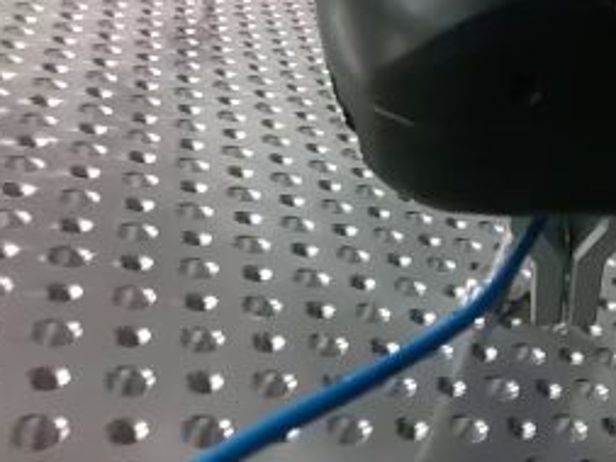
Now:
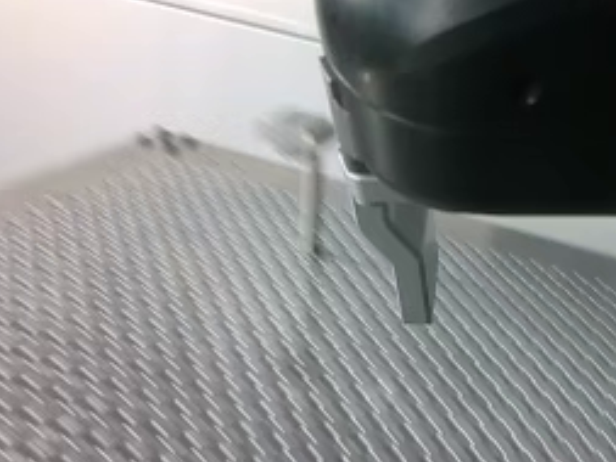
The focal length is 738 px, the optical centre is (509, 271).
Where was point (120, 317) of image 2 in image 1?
out of view
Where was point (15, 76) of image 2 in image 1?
out of view
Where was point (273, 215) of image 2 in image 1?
out of view
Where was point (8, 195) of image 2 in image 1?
out of view
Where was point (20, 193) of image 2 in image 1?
out of view
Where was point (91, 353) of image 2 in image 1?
out of view
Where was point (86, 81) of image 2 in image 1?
out of view
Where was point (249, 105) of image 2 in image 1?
out of view
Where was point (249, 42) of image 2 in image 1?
out of view
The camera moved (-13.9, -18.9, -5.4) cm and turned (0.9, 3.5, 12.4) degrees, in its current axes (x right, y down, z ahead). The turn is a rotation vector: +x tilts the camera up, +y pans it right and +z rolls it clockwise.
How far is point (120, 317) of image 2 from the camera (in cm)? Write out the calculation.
Match in image 1: out of view, so can't triangulate
Depth by eye ≈ 47.3 cm
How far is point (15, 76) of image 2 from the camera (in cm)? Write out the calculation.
Match in image 1: out of view, so can't triangulate
Depth by eye ≈ 80.0 cm
